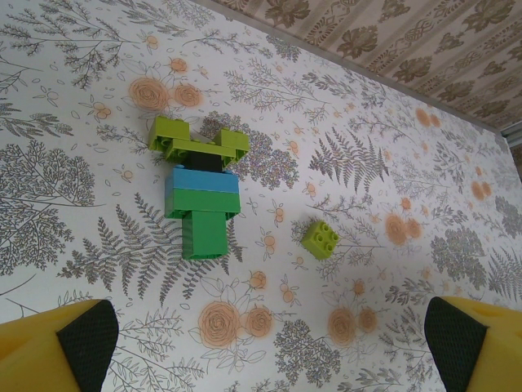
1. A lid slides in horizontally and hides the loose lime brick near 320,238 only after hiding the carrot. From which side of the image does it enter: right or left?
left
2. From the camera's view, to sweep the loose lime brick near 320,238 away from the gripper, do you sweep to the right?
yes
